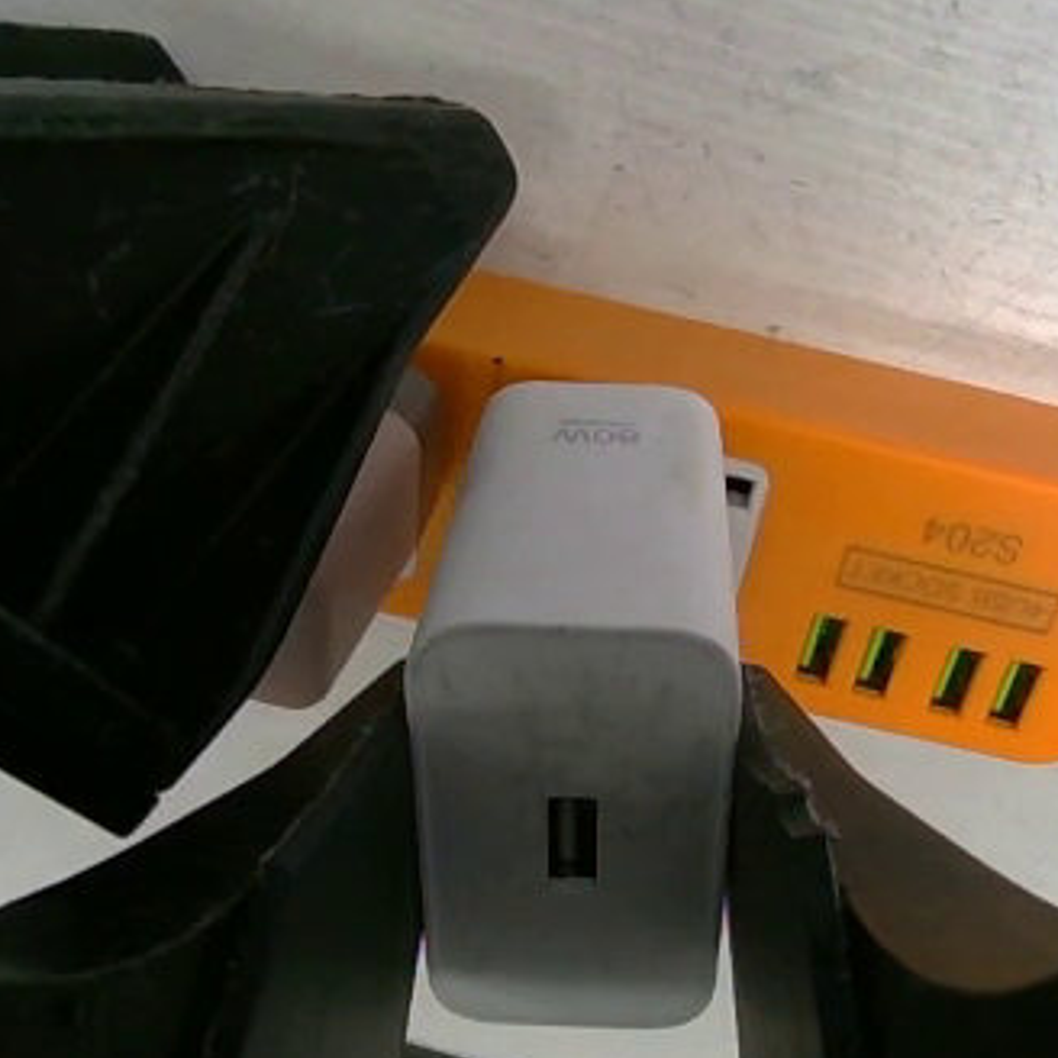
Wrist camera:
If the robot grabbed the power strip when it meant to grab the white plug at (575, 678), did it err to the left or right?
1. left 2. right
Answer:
2. right
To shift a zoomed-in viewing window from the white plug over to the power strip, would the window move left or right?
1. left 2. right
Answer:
2. right
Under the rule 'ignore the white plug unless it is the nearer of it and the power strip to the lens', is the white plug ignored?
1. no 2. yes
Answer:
1. no
